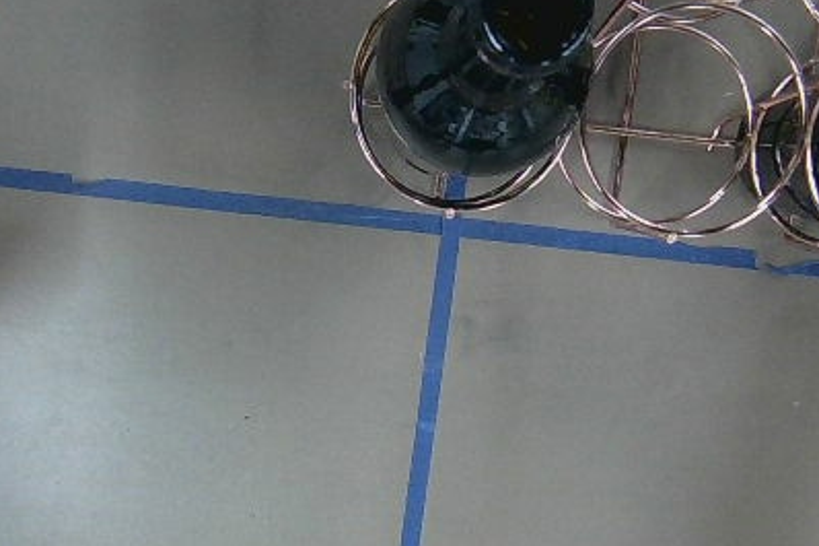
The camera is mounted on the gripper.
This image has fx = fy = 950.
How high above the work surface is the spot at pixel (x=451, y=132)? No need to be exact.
About 17 cm
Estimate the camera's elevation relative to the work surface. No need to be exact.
About 48 cm
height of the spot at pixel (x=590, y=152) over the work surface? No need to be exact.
About 0 cm
